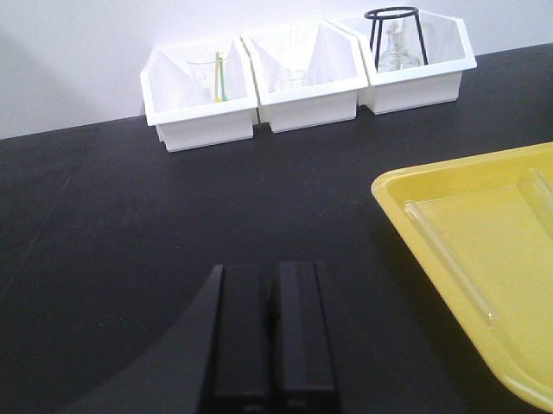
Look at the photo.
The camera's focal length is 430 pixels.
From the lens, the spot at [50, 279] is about 40.6 centimetres away.
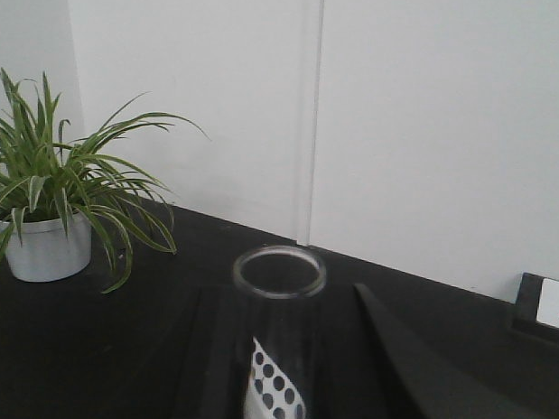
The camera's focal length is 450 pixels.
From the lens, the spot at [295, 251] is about 10.6 centimetres away.
